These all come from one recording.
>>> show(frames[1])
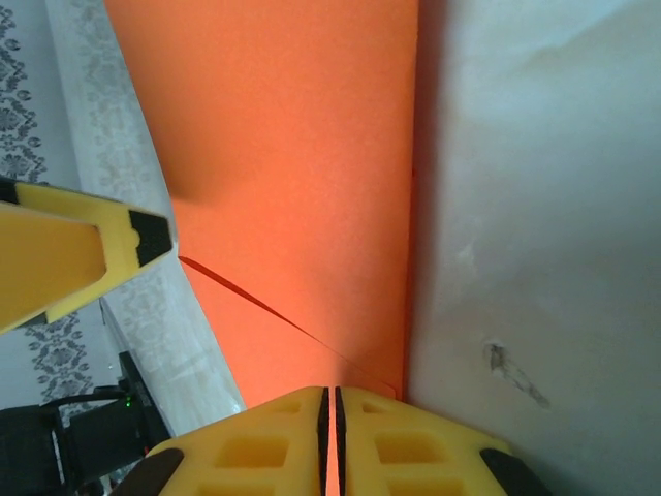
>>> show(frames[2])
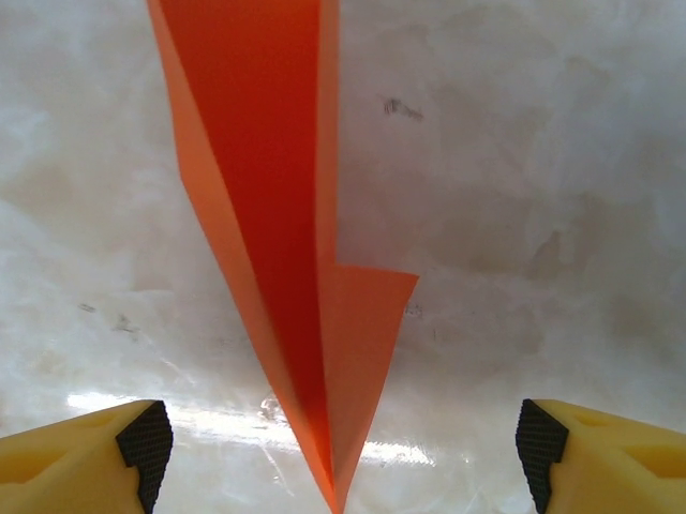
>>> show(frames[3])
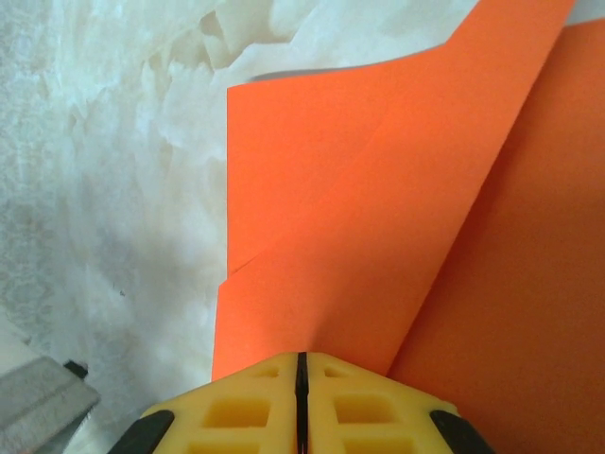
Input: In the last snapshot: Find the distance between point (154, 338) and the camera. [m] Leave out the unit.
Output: 0.153
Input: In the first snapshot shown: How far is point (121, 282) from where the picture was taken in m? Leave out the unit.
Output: 0.166
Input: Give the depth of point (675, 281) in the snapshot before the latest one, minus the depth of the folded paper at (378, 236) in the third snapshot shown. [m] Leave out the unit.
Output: 0.078
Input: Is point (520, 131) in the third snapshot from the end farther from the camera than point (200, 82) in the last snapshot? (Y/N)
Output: N.
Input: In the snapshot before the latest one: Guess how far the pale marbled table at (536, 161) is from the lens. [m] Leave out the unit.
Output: 0.153
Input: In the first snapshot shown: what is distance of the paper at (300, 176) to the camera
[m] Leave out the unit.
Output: 0.096
